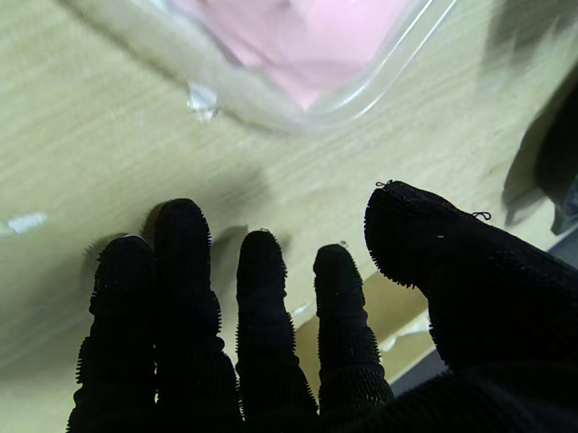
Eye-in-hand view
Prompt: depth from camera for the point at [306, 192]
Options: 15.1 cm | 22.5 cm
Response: 15.1 cm

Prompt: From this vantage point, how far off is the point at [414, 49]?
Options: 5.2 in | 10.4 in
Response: 5.2 in

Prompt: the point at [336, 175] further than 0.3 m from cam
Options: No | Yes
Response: No

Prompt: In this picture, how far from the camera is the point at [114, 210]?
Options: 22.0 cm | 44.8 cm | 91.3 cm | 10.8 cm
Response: 10.8 cm

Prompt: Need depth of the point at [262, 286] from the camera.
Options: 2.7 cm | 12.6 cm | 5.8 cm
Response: 12.6 cm

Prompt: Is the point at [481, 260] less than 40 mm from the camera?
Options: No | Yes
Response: No

